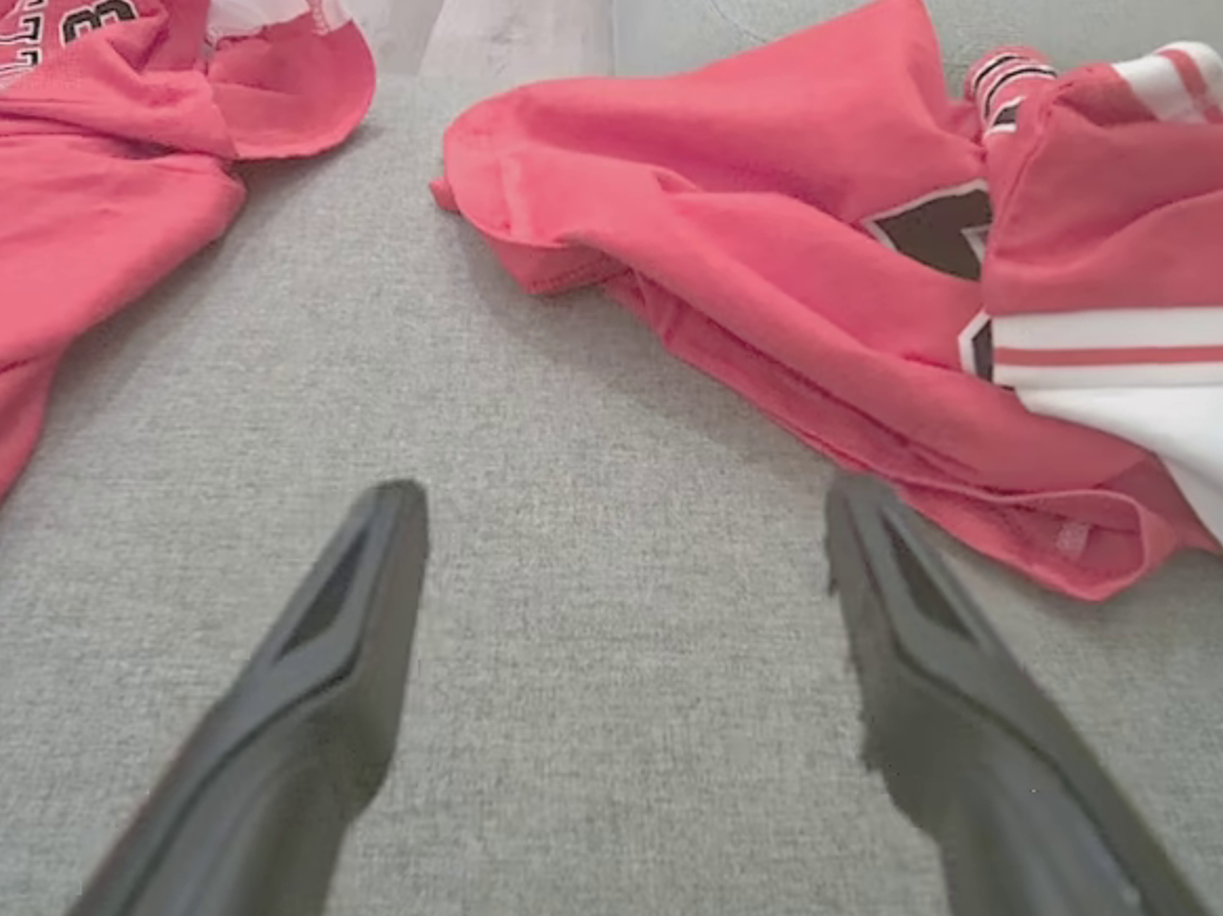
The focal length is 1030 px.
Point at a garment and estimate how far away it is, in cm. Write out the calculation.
Pixel: (1083, 297)
Endpoints: (988, 553), (1213, 55)
Size in the image = sqrt((1213 - 988)^2 + (553 - 55)^2) = 546 px
Real size: about 11.4 cm
Distance = focal length * real size / size in the image = 1030 * 11.4 / 546 = 21.5 cm
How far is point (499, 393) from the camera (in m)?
0.260
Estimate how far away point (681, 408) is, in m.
0.260
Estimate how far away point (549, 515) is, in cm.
22.9
